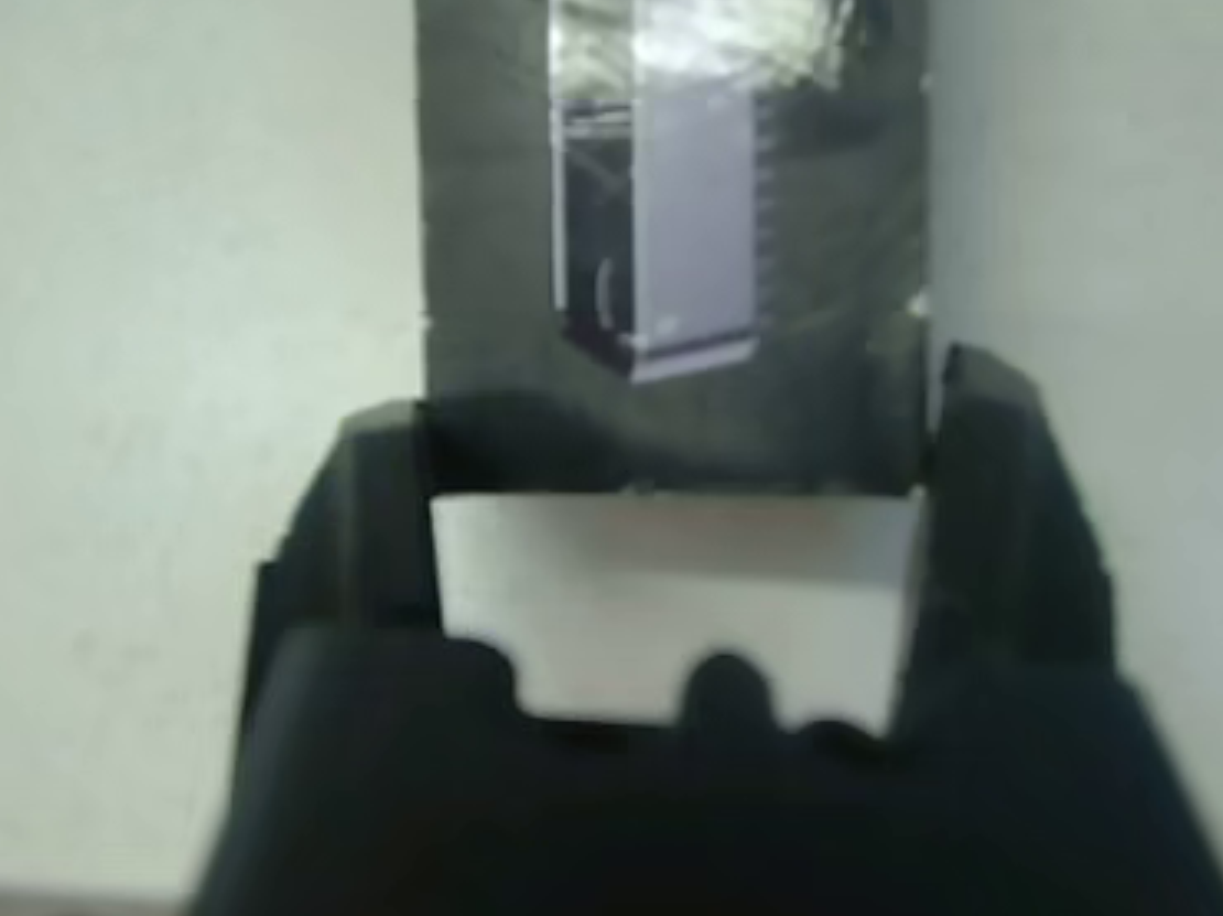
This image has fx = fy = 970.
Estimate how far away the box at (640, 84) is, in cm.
11.0
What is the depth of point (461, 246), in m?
0.11
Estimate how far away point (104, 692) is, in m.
0.16
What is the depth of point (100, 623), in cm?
16.3
